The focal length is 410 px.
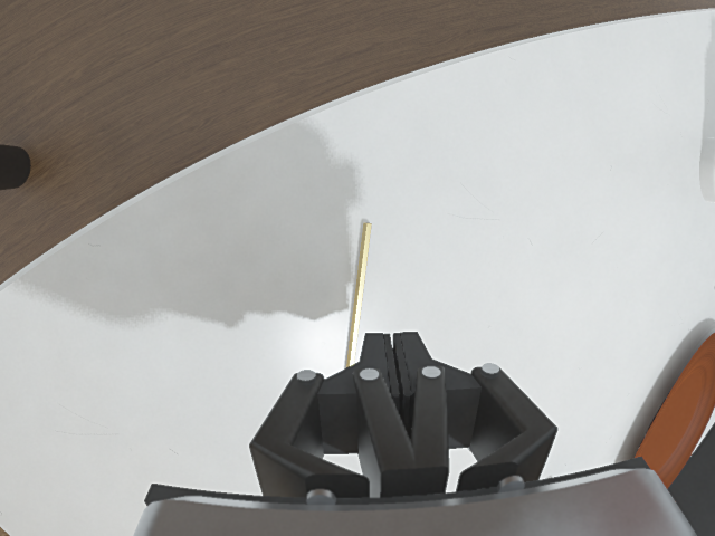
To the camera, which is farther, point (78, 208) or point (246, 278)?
point (78, 208)

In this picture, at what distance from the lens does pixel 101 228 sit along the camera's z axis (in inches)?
4.42

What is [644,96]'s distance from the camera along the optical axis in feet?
0.63

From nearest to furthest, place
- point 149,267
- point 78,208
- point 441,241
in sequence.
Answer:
point 149,267, point 441,241, point 78,208

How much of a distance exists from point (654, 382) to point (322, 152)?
324 mm

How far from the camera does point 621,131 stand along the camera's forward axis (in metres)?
0.19

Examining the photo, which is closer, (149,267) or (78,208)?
(149,267)

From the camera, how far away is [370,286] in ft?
0.50

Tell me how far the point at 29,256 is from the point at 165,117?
42.4 centimetres

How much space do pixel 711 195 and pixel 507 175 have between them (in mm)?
231

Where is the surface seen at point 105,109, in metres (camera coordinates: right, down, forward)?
(-0.516, -0.322, 0.677)

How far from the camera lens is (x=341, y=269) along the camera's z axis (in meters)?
0.15

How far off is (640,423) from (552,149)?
27.2 cm

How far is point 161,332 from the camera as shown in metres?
0.13

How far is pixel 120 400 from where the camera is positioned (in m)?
0.12

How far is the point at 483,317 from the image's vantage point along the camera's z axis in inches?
6.90

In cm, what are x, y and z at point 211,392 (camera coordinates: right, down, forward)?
(-5.4, 4.6, 13.8)

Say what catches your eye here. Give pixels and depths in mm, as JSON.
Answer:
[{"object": "plate", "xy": [686, 410], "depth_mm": 322}]
